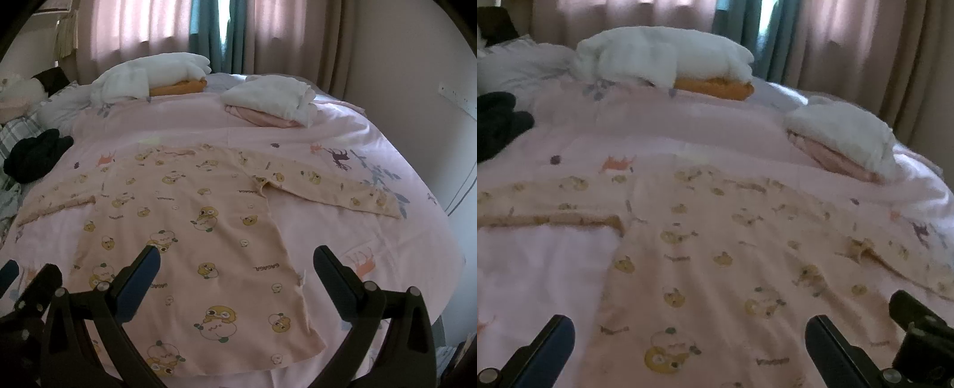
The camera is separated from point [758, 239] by 36 cm.
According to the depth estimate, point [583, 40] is 68 cm from the camera.
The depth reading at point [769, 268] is 31 cm.
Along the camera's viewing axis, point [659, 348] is 20 cm out.
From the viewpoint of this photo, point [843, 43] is 123 cm away.
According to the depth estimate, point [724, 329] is 23 cm from the camera.
